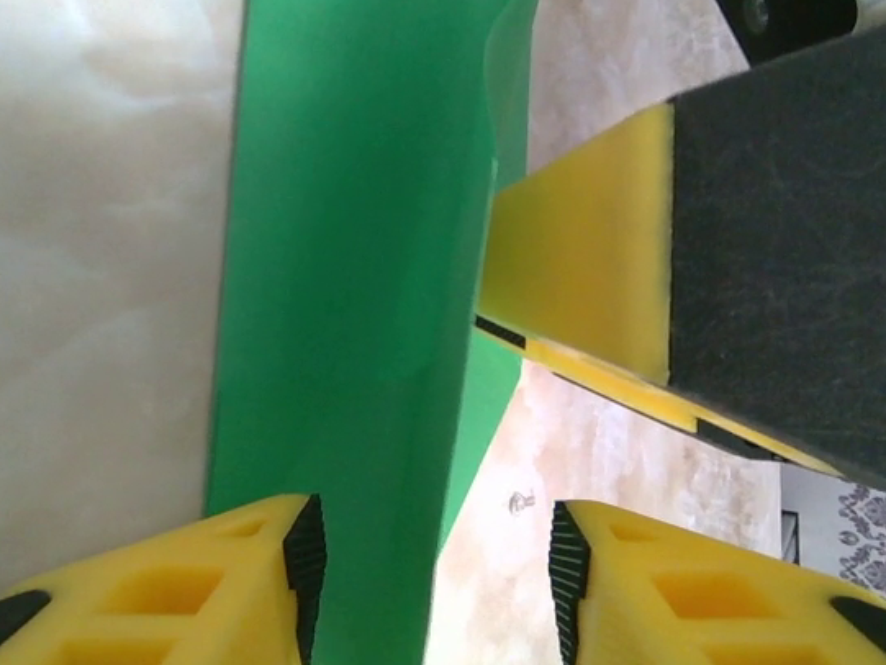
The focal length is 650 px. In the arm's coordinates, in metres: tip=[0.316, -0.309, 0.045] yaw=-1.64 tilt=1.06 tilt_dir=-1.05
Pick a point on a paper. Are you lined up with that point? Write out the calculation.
Paper: at (354, 223)
Going straight down, the gripper lands at: (300, 498)
Error right in the picture ≈ 0.012 m
Error up in the picture ≈ 0.049 m
Picture right, in the arm's axes = (cos(yaw), sin(yaw)) = (cos(-1.64), sin(-1.64)) = (-0.069, -0.998)
Picture up, in the arm's axes = (-sin(yaw), cos(yaw)) = (0.998, -0.069)
Move = error right × picture right + error up × picture up = 0.012 × (-0.069, -0.998) + 0.049 × (0.998, -0.069) = (0.048, -0.015) m
New position = tip + move = (0.316, -0.309) + (0.048, -0.015) = (0.364, -0.324) m
Length of the move = √(0.048² + (-0.015)²) = 0.050 m
Lined up (within 0.02 m)? 0.050 ≥ 0.02, so no
